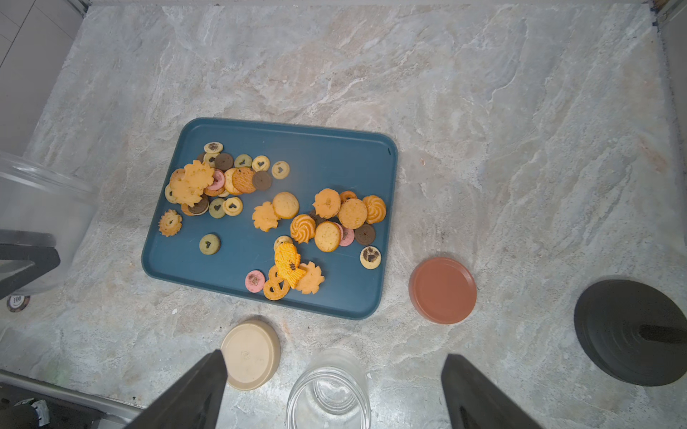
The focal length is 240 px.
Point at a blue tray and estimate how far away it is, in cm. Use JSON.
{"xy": [342, 159], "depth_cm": 39.5}
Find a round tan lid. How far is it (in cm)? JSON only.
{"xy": [251, 350], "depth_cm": 33.3}
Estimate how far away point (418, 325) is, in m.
0.331
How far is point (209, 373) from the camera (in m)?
0.082
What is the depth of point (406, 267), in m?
0.349
